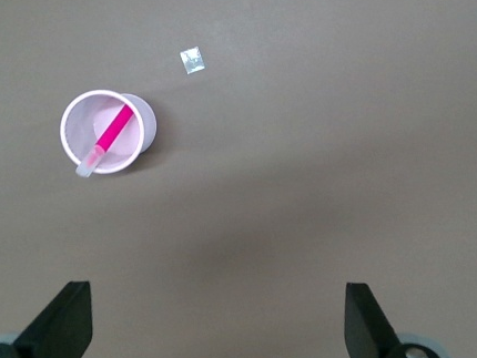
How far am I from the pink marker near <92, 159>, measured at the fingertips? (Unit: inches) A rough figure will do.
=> Roughly 13 inches.
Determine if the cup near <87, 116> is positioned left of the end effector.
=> Yep
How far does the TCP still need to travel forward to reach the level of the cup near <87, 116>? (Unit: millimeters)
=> About 359 millimeters.
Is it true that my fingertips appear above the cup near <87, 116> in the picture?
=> Nope.
